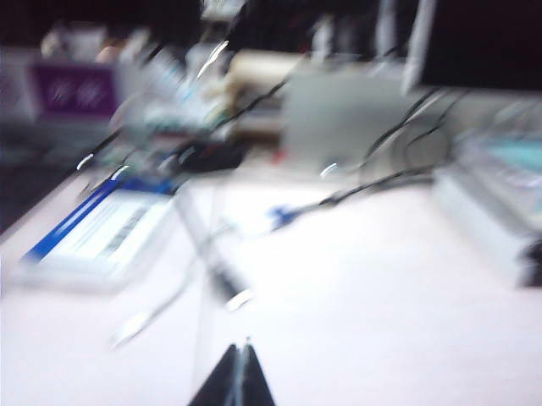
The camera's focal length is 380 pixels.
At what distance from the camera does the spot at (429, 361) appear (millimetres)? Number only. 315
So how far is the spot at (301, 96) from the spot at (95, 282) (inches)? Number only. 14.8
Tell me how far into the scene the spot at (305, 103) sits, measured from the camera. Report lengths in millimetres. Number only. 578
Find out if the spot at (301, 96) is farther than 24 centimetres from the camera Yes
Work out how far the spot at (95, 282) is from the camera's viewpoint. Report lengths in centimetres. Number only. 36.0
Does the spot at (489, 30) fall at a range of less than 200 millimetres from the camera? No
